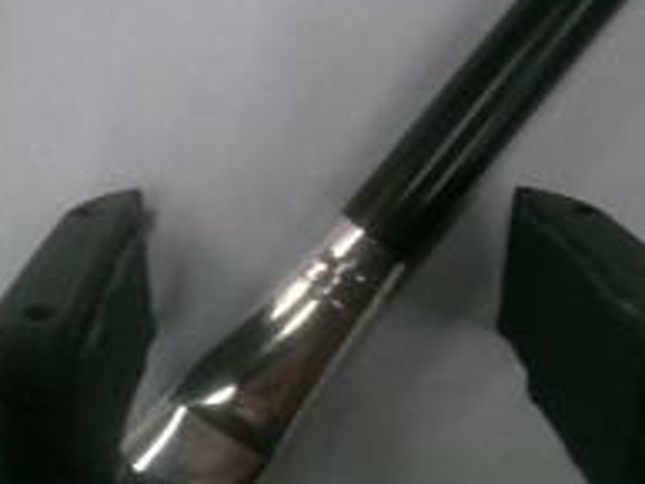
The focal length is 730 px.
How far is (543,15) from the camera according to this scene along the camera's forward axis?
0.100 metres

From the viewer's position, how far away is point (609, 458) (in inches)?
2.96

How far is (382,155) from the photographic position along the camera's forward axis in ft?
0.359

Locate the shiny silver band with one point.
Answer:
(285, 342)

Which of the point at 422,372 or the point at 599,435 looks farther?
the point at 422,372

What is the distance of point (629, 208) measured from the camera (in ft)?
0.373

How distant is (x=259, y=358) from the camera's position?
10.0 centimetres

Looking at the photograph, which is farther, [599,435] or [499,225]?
[499,225]

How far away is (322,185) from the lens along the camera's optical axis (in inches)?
4.29

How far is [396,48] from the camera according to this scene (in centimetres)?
10.8

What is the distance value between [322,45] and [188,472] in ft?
0.205

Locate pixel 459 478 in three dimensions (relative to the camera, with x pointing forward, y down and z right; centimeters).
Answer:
(11.5, 3.6, 2.1)

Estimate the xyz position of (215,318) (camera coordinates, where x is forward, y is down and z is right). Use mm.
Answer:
(109, 11, -16)

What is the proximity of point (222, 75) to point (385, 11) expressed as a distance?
0.086ft

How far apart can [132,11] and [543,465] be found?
0.305ft

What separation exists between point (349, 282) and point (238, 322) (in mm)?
20

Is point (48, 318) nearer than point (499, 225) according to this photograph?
Yes

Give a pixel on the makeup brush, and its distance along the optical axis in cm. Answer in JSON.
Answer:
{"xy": [452, 151], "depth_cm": 10.0}

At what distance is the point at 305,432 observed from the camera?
0.368ft
